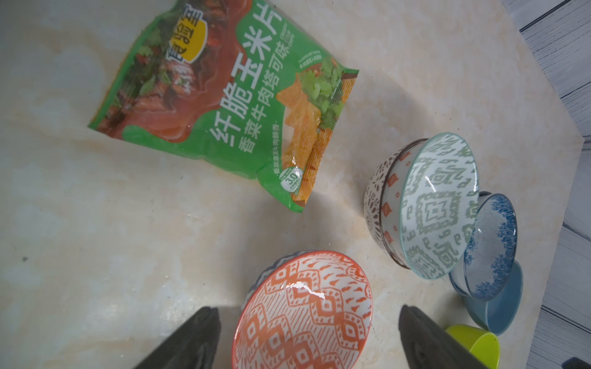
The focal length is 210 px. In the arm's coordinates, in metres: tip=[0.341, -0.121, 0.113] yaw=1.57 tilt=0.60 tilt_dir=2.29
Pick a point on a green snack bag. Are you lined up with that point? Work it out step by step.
Green snack bag: at (228, 91)
Going straight down, the gripper lands at: (249, 245)
Error right in the picture ≈ -0.021 m
Error up in the picture ≈ 0.107 m
Picture right, in the arm's axes = (cos(yaw), sin(yaw)) = (cos(1.57), sin(1.57)) = (0.001, 1.000)
Picture up, in the arm's axes = (-sin(yaw), cos(yaw)) = (-1.000, 0.001)
Move = error right × picture right + error up × picture up = -0.021 × (0.001, 1.000) + 0.107 × (-1.000, 0.001) = (-0.107, -0.021) m
Target = tip + move = (0.341, -0.121) + (-0.107, -0.021) = (0.234, -0.142) m
Length of the move = √((-0.107)² + (-0.021)²) = 0.109 m
Lined up (within 0.02 m)? 0.109 ≥ 0.02, so no
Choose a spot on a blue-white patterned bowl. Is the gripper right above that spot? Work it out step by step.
Blue-white patterned bowl: at (479, 275)
Going straight down, the gripper lands at: (249, 245)
Error right in the picture ≈ 0.270 m
Error up in the picture ≈ -0.060 m
Picture right, in the arm's axes = (cos(yaw), sin(yaw)) = (cos(1.57), sin(1.57)) = (0.001, 1.000)
Picture up, in the arm's axes = (-sin(yaw), cos(yaw)) = (-1.000, 0.001)
Move = error right × picture right + error up × picture up = 0.270 × (0.001, 1.000) + (-0.060) × (-1.000, 0.001) = (0.060, 0.270) m
Target = tip + move = (0.341, -0.121) + (0.060, 0.270) = (0.401, 0.149) m
Length of the move = √(0.060² + 0.270²) = 0.277 m
Lined up (within 0.02 m)? 0.277 ≥ 0.02, so no
